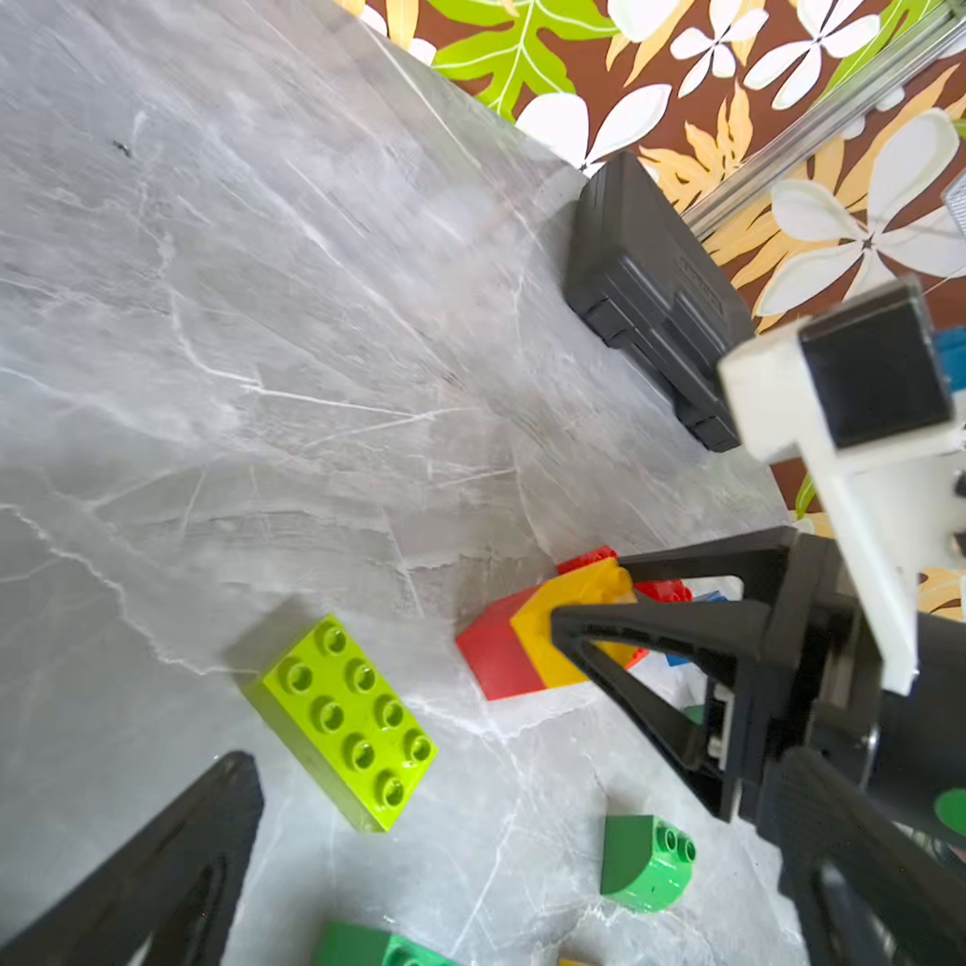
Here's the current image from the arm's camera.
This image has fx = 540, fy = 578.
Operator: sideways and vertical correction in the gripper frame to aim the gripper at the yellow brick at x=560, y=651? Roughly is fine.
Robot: Right 18 millimetres / down 62 millimetres.
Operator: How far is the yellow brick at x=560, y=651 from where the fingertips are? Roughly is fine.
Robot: Roughly 115 millimetres.
